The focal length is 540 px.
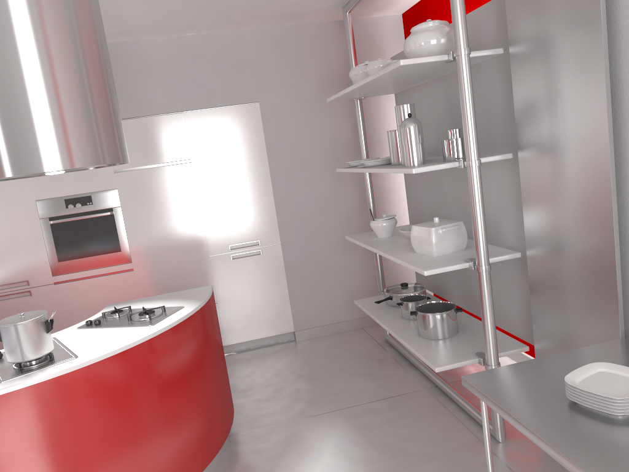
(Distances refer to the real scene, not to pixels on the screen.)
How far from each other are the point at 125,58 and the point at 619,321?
3.71m

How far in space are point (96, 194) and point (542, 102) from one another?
10.7ft

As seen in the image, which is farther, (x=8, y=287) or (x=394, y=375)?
(x=8, y=287)

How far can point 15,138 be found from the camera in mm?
2101

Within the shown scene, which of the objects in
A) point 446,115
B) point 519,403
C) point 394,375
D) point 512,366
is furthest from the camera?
point 394,375

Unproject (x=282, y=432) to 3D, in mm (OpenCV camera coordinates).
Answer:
(-185, 1148, 3187)

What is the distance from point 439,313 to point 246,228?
1.94 m

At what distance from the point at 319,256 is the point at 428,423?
191 cm

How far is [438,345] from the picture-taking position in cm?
306

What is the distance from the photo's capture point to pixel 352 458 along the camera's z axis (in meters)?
2.81

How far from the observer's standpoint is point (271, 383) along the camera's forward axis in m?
3.90

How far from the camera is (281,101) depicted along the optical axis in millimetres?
4428

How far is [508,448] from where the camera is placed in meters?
2.71

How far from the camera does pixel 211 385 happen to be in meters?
2.89

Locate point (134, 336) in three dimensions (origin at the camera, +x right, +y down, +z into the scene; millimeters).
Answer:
(-812, 453, 2455)

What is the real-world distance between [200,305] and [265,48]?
94.0 inches

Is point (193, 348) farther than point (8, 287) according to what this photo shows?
No

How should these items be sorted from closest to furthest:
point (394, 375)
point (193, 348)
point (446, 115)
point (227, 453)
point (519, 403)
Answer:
point (519, 403) → point (193, 348) → point (227, 453) → point (446, 115) → point (394, 375)

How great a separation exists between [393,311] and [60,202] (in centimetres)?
264

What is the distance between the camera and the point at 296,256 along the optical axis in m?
4.61

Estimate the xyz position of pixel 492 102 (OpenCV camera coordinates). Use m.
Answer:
(0.95, -0.71, 2.90)

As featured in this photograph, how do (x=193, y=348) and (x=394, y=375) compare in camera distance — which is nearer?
(x=193, y=348)

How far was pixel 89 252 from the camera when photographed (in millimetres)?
4253
